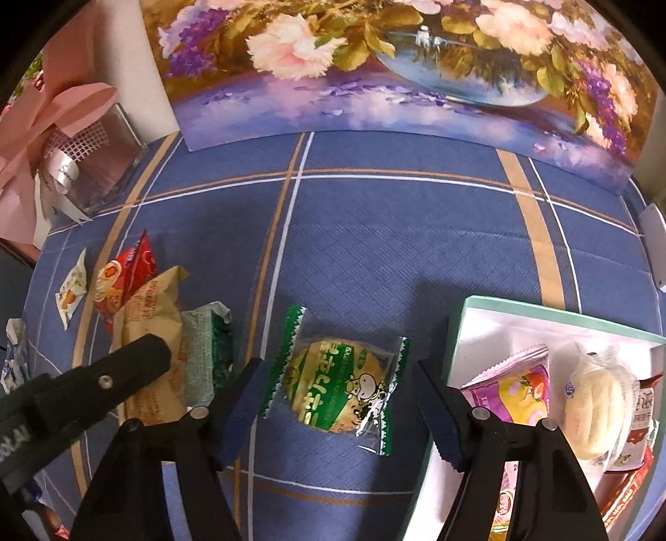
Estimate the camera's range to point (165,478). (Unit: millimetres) Estimated at 119 mm.
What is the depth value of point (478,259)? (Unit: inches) Somewhere near 6.2 in.
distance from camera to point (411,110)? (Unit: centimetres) About 18.9 cm.
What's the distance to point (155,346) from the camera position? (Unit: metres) Estimated at 0.089 m.
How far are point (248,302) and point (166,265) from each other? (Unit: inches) Roughly 3.7 in in a straight line.
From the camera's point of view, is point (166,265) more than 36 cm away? no
